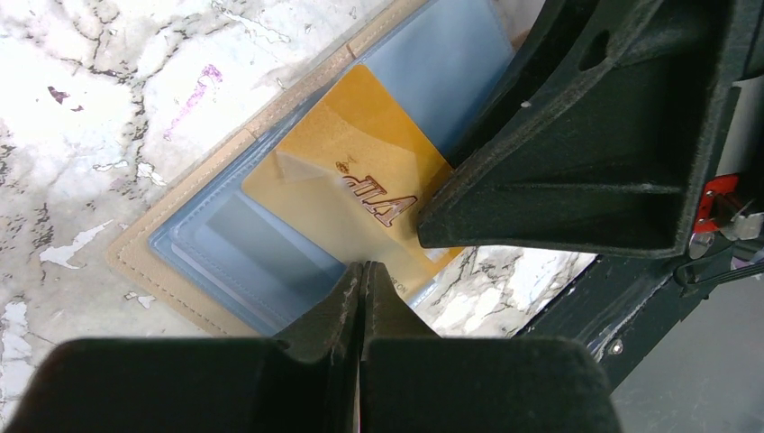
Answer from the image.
Operator: Turned upside down by a half turn, would the image show the card holder at pixel x=256, y=265 in its left half?
Robot: No.
Operator: Splitting the photo down the middle, which half would be safe to throw away if the part of the card holder at pixel x=256, y=265 is needed, right or left?
Robot: Right.
